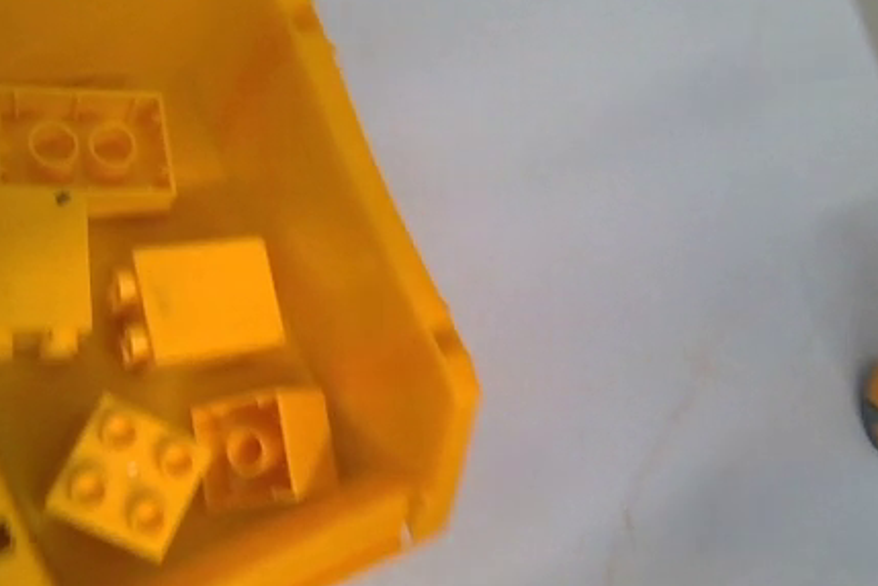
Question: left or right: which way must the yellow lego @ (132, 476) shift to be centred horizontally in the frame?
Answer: Right

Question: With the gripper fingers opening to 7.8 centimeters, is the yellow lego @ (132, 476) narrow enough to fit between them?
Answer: Yes

